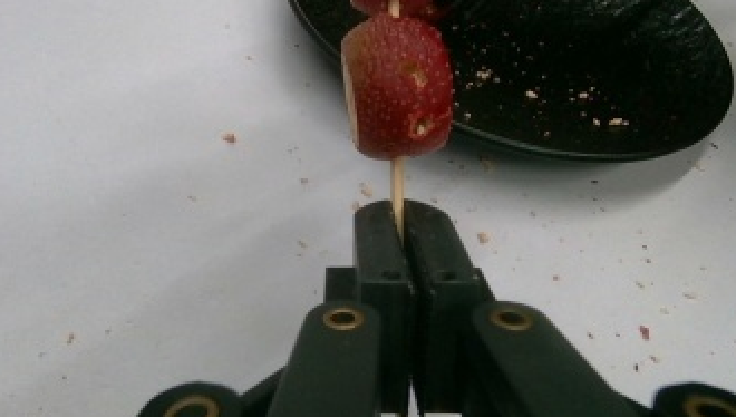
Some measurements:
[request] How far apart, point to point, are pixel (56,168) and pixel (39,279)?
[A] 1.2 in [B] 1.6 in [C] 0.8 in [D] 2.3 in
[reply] [B] 1.6 in
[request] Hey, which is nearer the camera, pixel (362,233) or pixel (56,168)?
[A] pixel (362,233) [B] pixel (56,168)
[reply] [A] pixel (362,233)
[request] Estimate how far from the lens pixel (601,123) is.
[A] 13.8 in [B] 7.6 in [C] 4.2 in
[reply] [B] 7.6 in
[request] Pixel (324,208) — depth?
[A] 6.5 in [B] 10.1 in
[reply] [A] 6.5 in
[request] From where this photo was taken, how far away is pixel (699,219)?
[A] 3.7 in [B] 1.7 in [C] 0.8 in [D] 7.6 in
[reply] [D] 7.6 in
